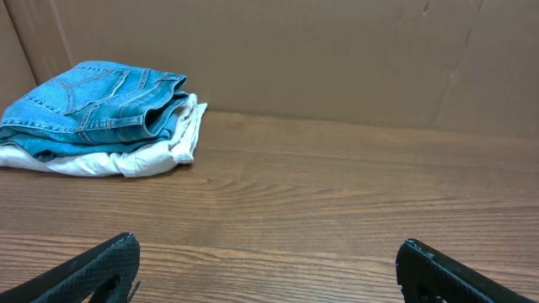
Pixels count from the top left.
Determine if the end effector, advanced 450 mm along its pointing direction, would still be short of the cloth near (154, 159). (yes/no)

No.

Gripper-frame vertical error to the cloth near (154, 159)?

Down by 4.0 in.

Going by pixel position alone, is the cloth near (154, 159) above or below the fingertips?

Above.

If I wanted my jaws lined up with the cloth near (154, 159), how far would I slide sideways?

Left by 6.3 in.

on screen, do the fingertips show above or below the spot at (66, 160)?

Below.

